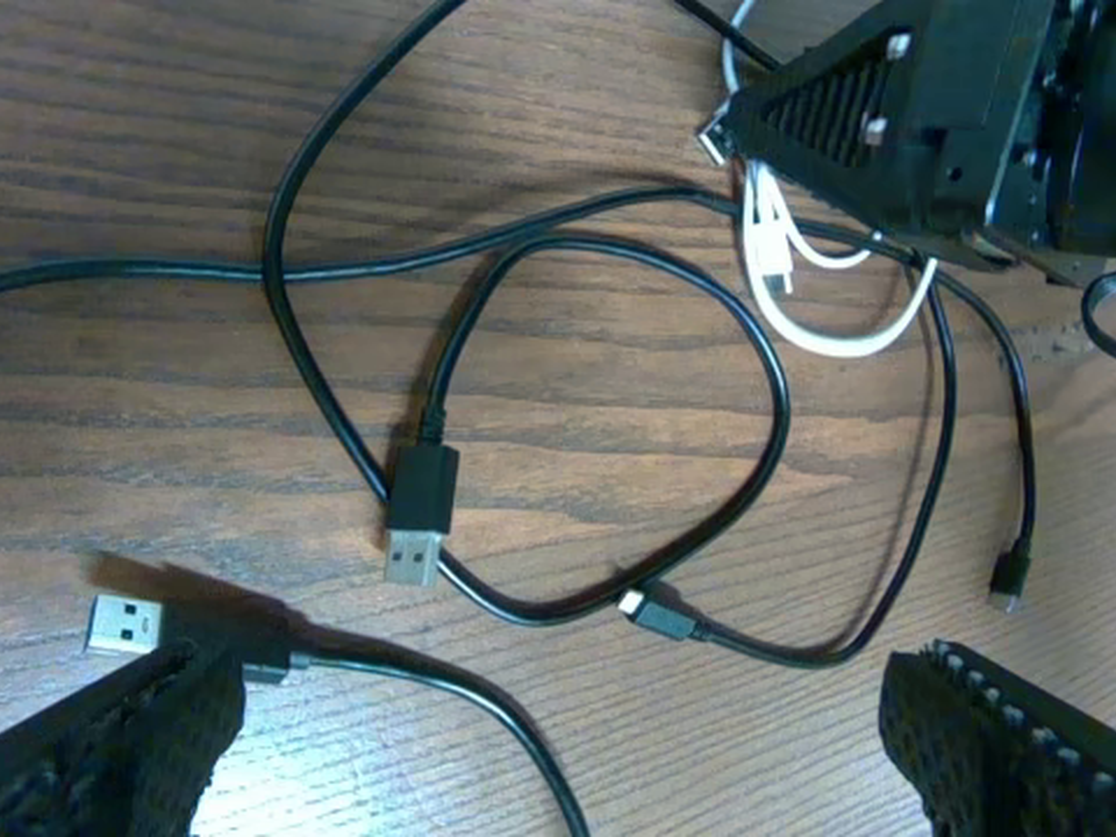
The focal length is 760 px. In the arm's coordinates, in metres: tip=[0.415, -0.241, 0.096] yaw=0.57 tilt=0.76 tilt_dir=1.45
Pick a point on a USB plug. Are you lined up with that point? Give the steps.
USB plug: at (419, 503)
Where the gripper would land, going straight down: (343, 593)
Gap right in the image ≈ 0.015 m
Gap up in the image ≈ 0.023 m
Image right, in the arm's axes = (cos(yaw), sin(yaw)) = (cos(0.57), sin(0.57)) = (0.842, 0.540)
Image up, in the arm's axes = (-sin(yaw), cos(yaw)) = (-0.540, 0.842)
Move = gap right * image right + gap up * image up = 0.015 * (0.842, 0.540) + 0.023 * (-0.540, 0.842) = (0.000, 0.027) m
Target = tip + move = (0.415, -0.241) + (0.000, 0.027) = (0.415, -0.214) m
Length of the move = sqrt(0.000^2 + 0.027^2) = 0.027 m
Lined up (within 0.02 m)? 0.027 >= 0.02, so no
